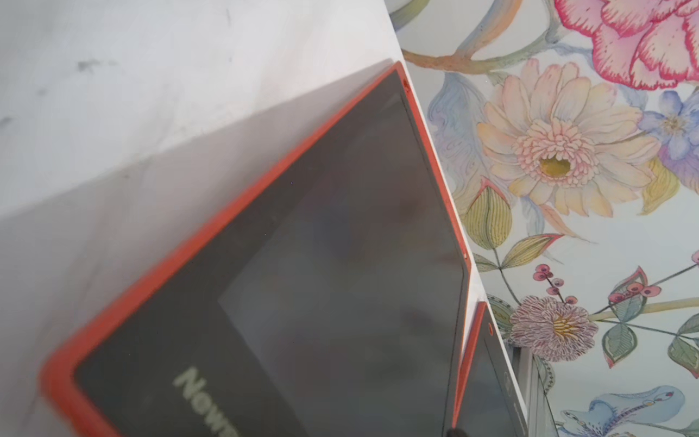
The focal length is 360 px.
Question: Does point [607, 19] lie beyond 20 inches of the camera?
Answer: no

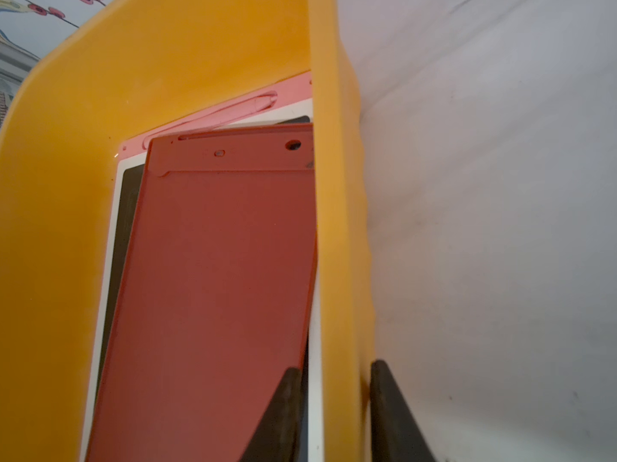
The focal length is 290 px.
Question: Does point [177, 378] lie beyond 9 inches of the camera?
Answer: no

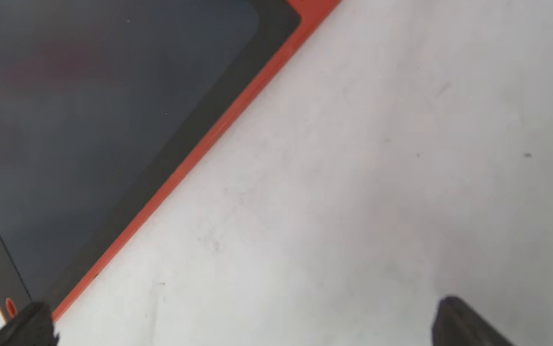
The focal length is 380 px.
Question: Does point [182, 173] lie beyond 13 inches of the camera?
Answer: no

